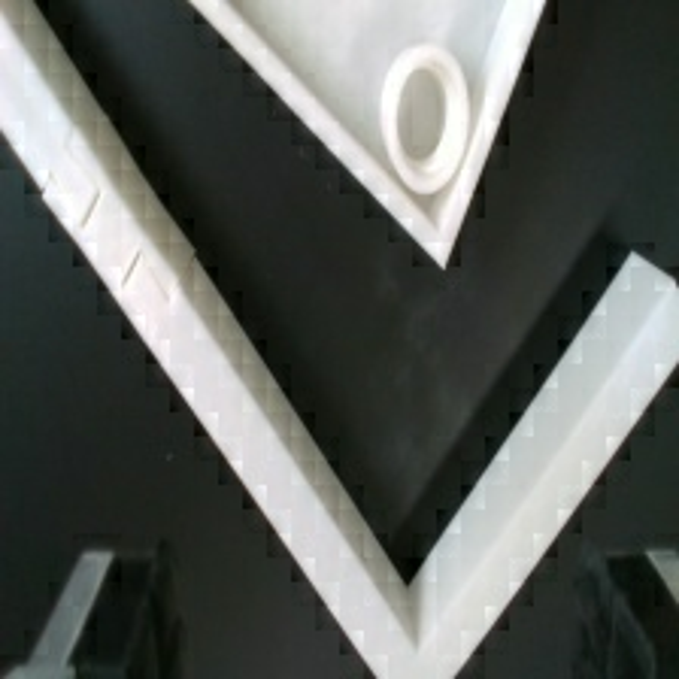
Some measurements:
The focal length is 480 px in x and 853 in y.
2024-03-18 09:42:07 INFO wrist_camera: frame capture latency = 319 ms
Between point [56, 56] and the spot at [425, 116], how far is it? 6.2 inches
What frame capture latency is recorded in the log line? The recorded frame capture latency is 319 ms.
Range to the spot at [425, 116]? 8.4 inches
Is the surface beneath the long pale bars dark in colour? Yes, it is dark.
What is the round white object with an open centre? It is a white ring.
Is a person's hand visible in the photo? No, none is visible.
